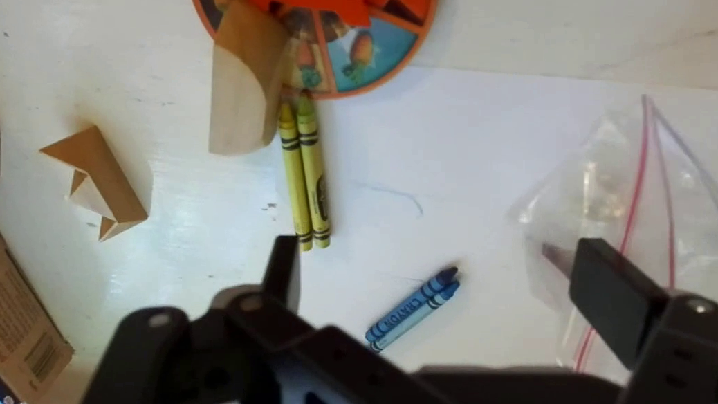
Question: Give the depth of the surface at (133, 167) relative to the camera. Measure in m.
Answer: 0.267 m.

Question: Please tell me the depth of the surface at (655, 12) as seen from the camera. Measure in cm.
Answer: 18.2 cm.

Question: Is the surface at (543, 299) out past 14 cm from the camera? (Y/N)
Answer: Y.

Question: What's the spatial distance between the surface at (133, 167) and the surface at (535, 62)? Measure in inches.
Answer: 8.0 in.

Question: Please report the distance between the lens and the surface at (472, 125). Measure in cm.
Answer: 22.1 cm.

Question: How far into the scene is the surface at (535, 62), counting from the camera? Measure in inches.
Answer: 7.8 in.

